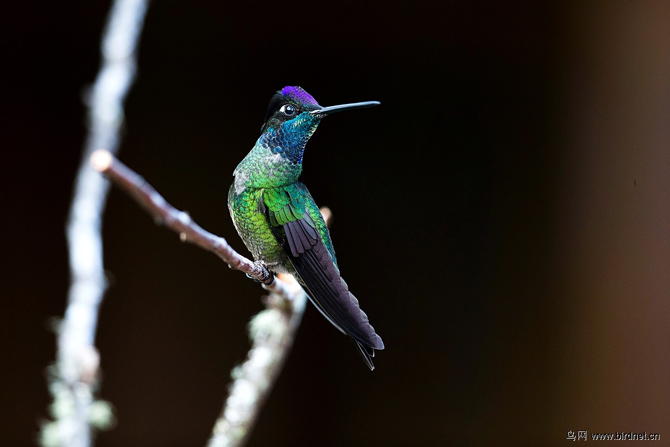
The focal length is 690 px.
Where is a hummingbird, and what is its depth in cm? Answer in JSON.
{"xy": [296, 212], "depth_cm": 27.3}
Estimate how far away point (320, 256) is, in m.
0.261
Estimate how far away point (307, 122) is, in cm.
25.6
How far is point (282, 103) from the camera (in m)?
0.265
